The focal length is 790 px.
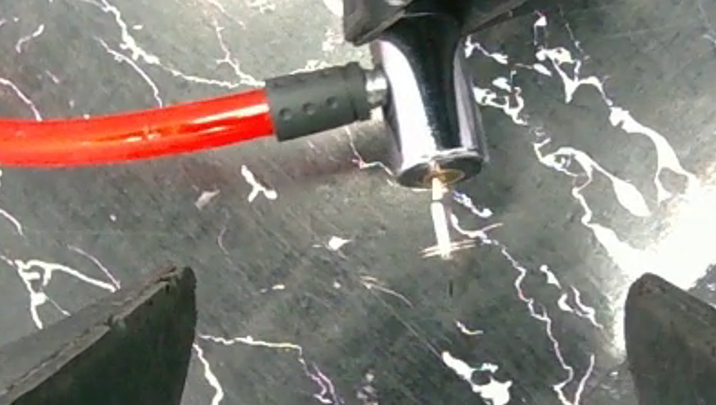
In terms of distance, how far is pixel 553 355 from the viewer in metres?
0.257

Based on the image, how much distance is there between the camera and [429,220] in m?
0.265

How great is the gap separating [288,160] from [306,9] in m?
0.053

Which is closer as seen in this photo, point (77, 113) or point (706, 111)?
point (706, 111)

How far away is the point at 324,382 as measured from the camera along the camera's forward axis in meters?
0.273

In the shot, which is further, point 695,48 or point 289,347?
point 289,347

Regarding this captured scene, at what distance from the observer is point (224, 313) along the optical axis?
0.918 ft

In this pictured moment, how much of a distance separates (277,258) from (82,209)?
7.4cm

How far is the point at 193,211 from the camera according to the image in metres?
0.282

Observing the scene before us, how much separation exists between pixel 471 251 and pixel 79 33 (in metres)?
0.162

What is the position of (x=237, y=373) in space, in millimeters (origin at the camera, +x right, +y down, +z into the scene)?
(-41, 60, 279)

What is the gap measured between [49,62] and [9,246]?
0.225 ft

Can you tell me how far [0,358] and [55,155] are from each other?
129mm

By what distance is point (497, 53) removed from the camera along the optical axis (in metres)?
0.262

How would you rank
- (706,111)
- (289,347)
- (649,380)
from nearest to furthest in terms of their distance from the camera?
(649,380) < (706,111) < (289,347)

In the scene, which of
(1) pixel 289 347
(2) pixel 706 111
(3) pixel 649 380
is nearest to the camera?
(3) pixel 649 380

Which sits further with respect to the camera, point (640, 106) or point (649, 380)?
point (640, 106)

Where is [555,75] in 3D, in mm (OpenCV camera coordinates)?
(66, -42, 258)

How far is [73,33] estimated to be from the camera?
0.959 ft

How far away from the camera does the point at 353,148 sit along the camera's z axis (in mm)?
271

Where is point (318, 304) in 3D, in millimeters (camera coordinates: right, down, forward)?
(-13, 35, 273)

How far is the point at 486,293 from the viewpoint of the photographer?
10.32 inches
